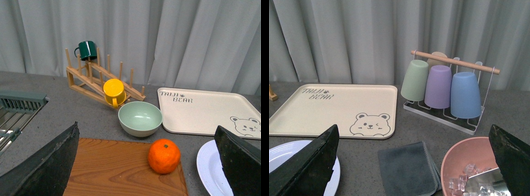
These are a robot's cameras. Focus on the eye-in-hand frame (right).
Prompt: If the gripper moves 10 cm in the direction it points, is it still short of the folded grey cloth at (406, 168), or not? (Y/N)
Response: Y

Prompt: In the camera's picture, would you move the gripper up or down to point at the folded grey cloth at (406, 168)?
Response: down

